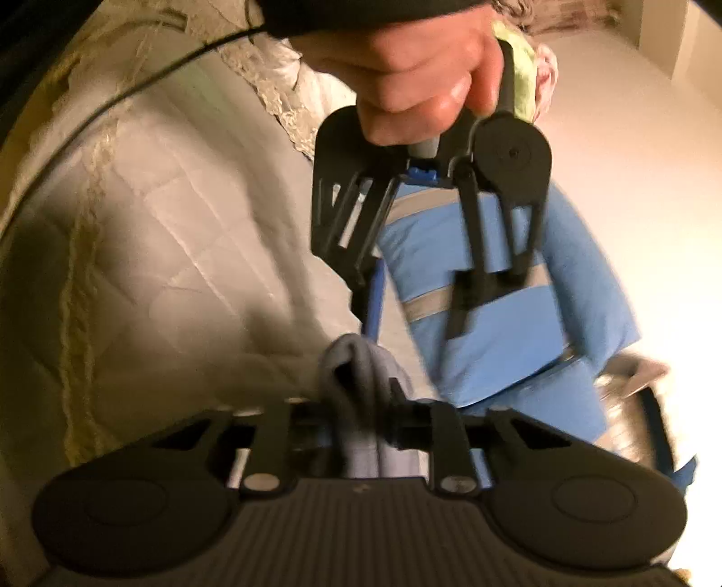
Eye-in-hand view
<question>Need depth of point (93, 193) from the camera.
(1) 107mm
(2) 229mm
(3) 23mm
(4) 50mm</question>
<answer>(1)</answer>
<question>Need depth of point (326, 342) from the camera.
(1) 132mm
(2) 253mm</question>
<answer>(2)</answer>
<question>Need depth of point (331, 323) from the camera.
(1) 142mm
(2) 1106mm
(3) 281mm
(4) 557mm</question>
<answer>(3)</answer>
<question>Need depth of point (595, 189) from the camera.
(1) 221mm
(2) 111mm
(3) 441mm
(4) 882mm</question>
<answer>(4)</answer>
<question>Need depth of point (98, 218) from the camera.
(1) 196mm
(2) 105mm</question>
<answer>(2)</answer>
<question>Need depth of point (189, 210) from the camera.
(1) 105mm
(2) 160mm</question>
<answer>(2)</answer>
